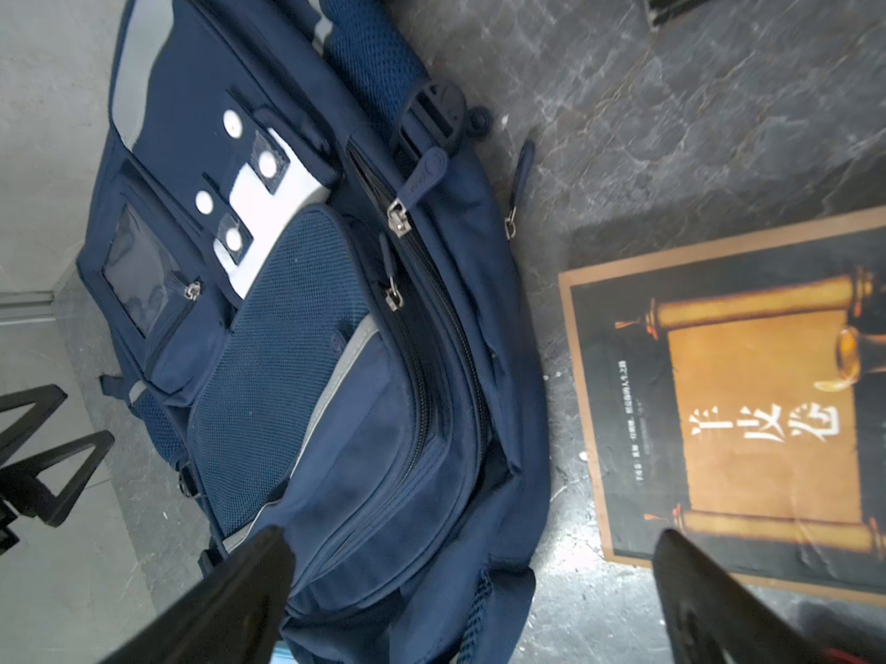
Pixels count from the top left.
Operator: Estimate how much forward motion is left before the fingertips draw even with the bag at (296, 266).
[A] 80 mm
[B] 43 mm
[C] 148 mm
Robot: [C] 148 mm
Operator: left or right to line up w/ the bag at (296, 266)?
[A] right
[B] left
Robot: [B] left
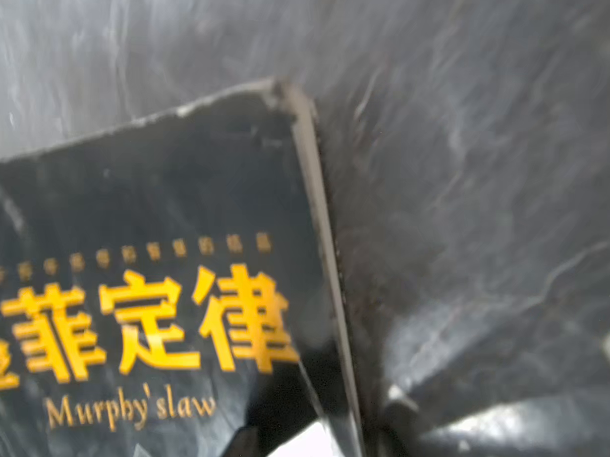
Operator: Estimate how much forward motion is left before the fingertips draw even with the black book at (107, 285).
[A] 33 mm
[B] 17 mm
Robot: [B] 17 mm
Operator: left or right to line up w/ the black book at (107, 285)?
[A] right
[B] left
Robot: [B] left
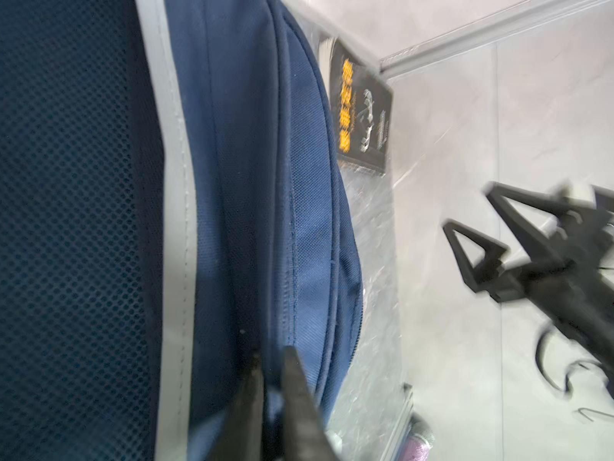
Operator: Estimate how much forward motion is left before the fingertips draw even with the black book at (359, 95).
[A] 144 mm
[B] 380 mm
[C] 89 mm
[D] 234 mm
Robot: [B] 380 mm
Operator: left or right to line up w/ the black book at (359, 95)?
[A] right
[B] left
Robot: [A] right
